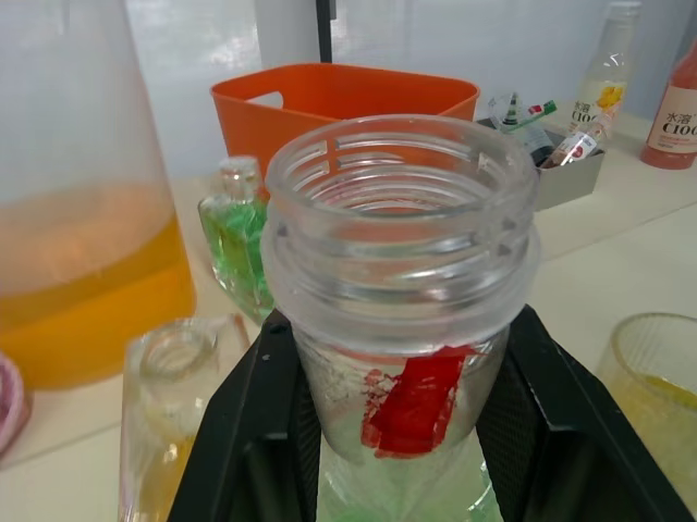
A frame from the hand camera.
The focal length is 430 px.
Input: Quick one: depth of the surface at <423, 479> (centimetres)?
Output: It's about 7.1 cm away.
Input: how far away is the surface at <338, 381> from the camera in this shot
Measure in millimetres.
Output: Roughly 62 mm from the viewpoint.
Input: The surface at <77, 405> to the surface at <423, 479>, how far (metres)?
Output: It's about 0.312 m.
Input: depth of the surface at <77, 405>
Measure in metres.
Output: It's 0.299 m away.
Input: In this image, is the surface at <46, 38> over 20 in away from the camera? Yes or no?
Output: No.
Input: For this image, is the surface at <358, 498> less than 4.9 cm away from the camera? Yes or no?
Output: No.
